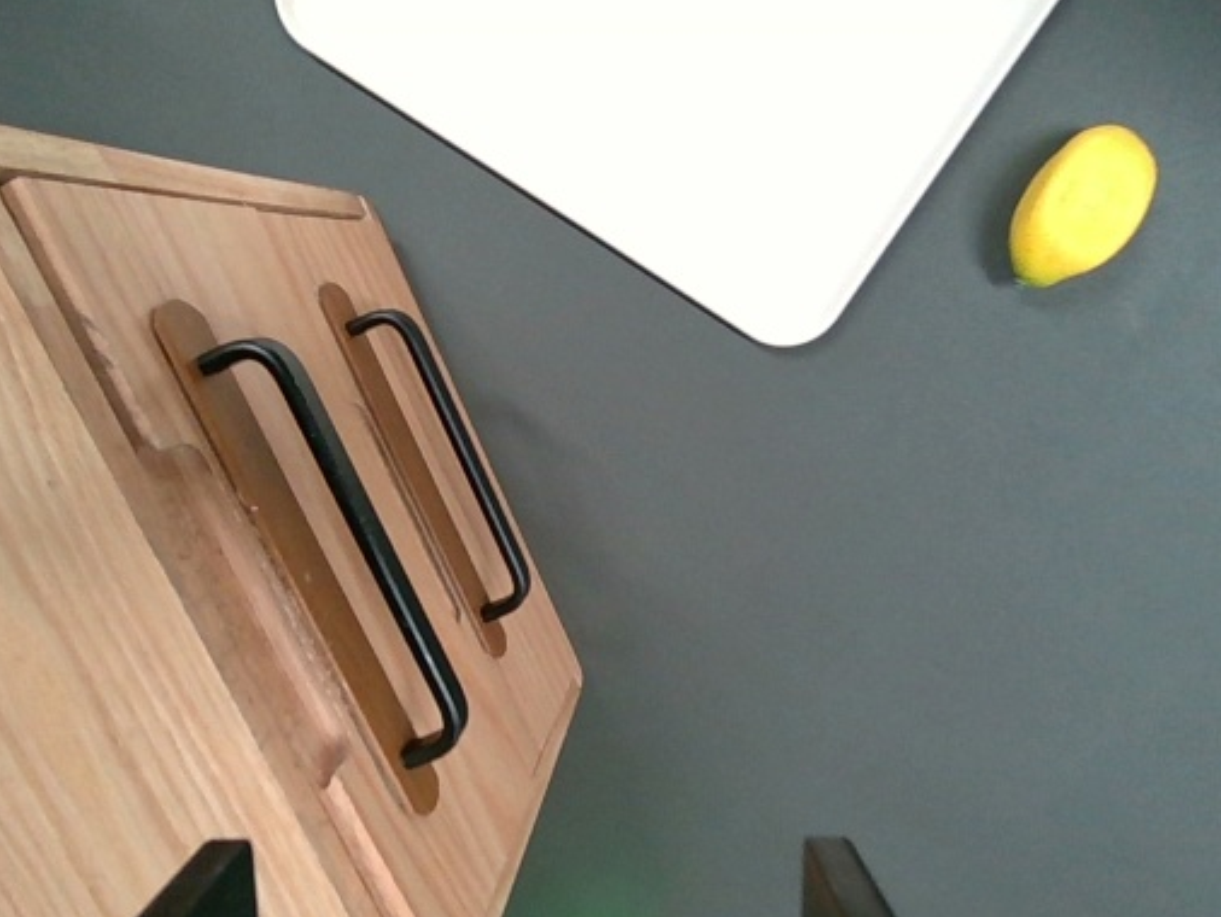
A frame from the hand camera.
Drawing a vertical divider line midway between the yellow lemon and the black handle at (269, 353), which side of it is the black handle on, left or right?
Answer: Left.
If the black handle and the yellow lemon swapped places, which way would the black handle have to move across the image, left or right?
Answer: Right.
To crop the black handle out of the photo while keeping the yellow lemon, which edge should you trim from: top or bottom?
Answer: Bottom.
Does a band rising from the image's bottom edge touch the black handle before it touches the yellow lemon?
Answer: Yes.
